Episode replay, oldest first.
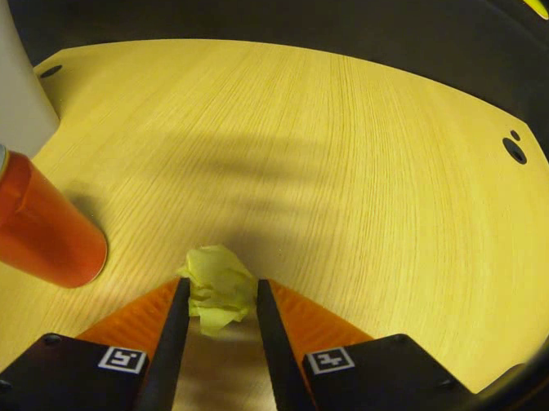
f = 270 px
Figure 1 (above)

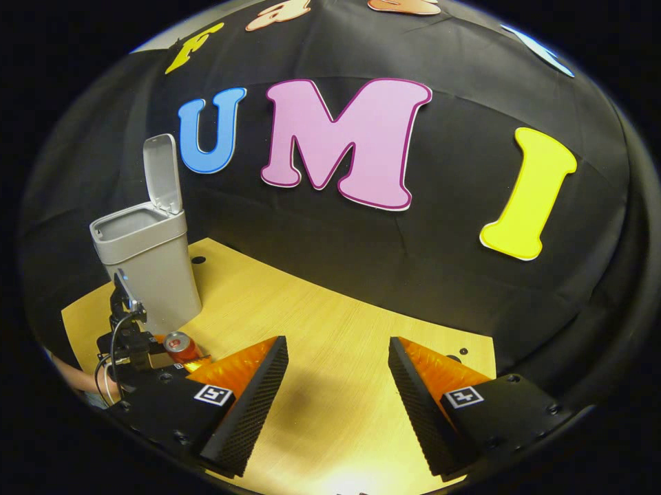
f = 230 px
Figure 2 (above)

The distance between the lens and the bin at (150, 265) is 0.314 meters.
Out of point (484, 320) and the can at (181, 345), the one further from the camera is point (484, 320).
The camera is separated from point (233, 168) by 0.529 meters.
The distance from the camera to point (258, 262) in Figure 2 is 0.699 meters.
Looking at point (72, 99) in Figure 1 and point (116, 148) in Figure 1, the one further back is point (72, 99) in Figure 1.
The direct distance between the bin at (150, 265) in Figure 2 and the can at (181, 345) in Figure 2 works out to 0.180 meters.
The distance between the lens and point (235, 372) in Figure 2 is 0.090 meters.
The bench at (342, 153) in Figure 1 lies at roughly 0.231 meters from the camera.
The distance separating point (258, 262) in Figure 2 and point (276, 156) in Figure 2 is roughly 0.397 meters.
